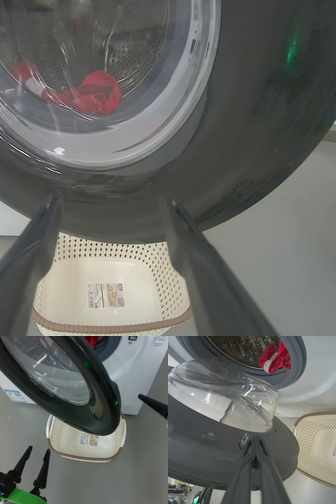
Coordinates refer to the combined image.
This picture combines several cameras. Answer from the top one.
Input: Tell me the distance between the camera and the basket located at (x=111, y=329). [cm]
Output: Somewhere near 32.0 cm.
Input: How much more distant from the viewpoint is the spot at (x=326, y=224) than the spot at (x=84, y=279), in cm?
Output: I'd say 57.1 cm.
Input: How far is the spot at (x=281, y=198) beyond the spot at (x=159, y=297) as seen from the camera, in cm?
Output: Around 59.0 cm deeper.
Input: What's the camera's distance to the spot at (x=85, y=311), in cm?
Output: 44.9 cm or so.
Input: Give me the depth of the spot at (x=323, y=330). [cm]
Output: Roughly 65.9 cm.
